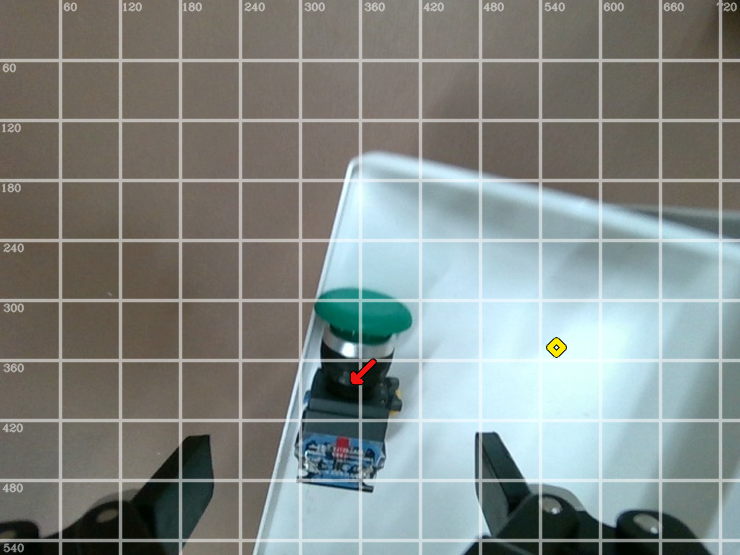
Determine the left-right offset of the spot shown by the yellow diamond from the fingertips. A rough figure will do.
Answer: Right by 10 cm.
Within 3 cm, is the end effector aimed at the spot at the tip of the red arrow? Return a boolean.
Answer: True
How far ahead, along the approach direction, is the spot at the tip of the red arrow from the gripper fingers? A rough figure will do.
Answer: About 2 cm.
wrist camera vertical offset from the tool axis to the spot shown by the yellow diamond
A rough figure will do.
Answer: Up by 2 cm.
